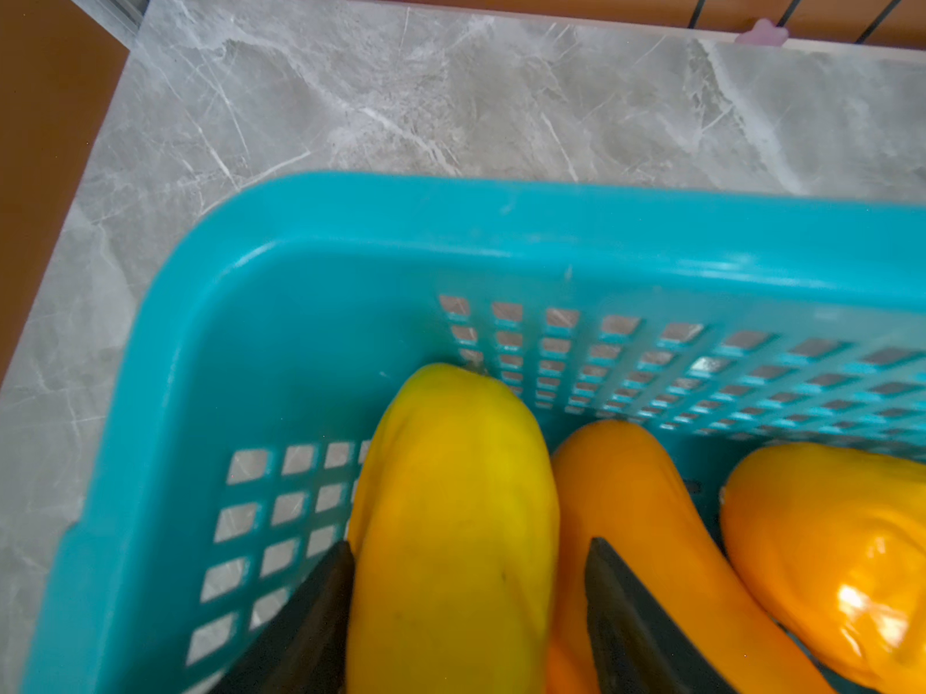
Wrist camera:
how much do we shift the wrist sideways to center the fingers on the yellow mango seen at x=452, y=512
Measure in centimeters. Digits only. Positive means right. Answer: -0.4
Work out how far left or right the basket seen at x=531, y=228 is from the claw. Measure in centimeters. Digits only. Count right as positive. Answer: 0.9
Work out how far the yellow mango seen at x=452, y=512 is from the camera's viewpoint. Measure in centimeters. Digits only. Answer: 7.2
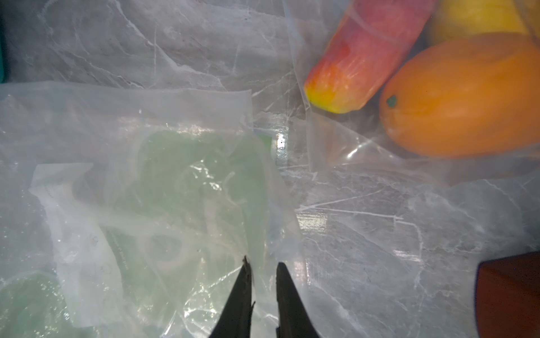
how much do we shift the wrist sideways to center the fingers on the orange mango seen at x=461, y=96
Measure in centimeters. Digits only. Use signs: + is right. Answer: 11.1
Work out how far the orange mango seen at x=461, y=96 is from the camera's viewpoint. Measure in centimeters. Digits only. Answer: 10.7
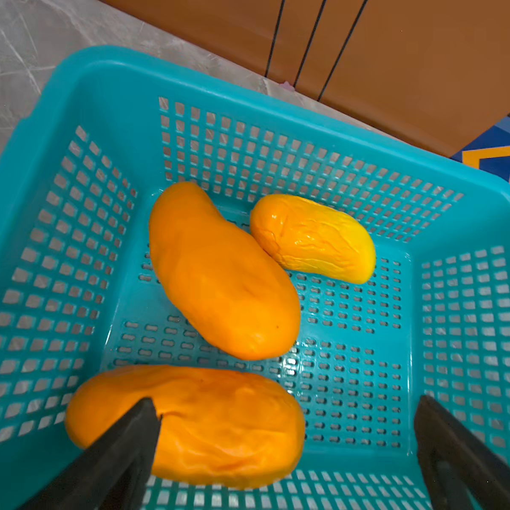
how much do we shift the wrist sideways to center the fingers on the orange mango seen at x=194, y=423
Measure in centimeters. Digits only. Use signs: + is right. Answer: -5.4
Work out how far the orange mango seen at x=194, y=423 is from the camera's viewpoint. Measure in centimeters. Digits only. Answer: 16.5
